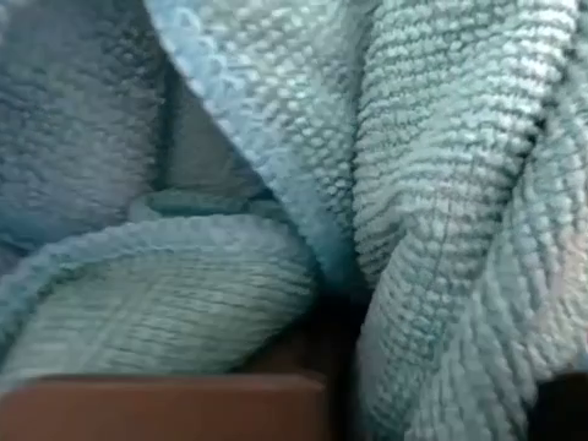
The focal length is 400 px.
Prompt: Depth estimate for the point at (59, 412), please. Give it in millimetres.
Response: Roughly 39 mm.

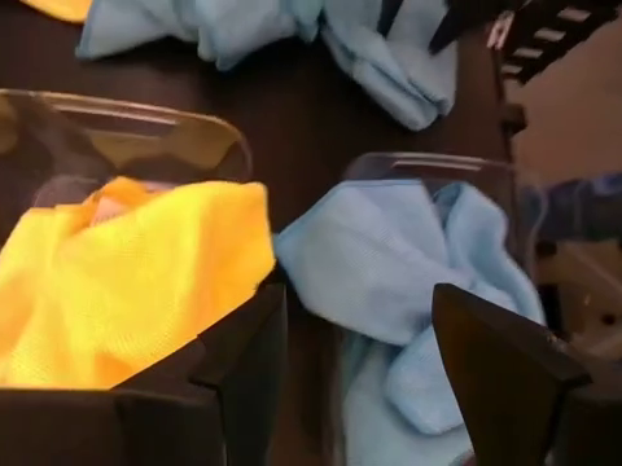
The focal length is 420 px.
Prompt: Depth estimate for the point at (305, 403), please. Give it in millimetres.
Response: Roughly 351 mm.

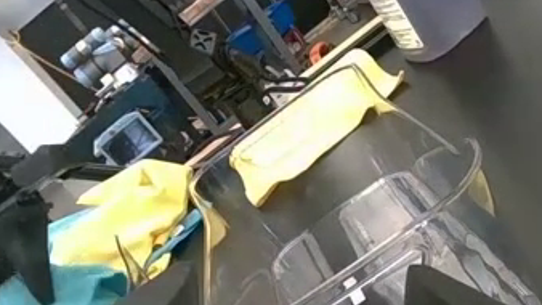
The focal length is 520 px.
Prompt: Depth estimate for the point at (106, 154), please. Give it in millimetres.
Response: Roughly 2953 mm.

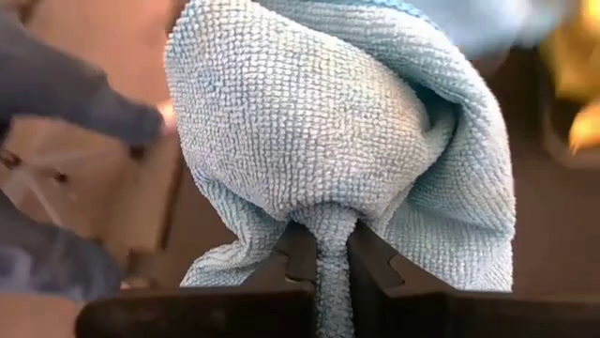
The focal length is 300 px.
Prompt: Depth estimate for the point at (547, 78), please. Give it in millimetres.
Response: Roughly 244 mm.

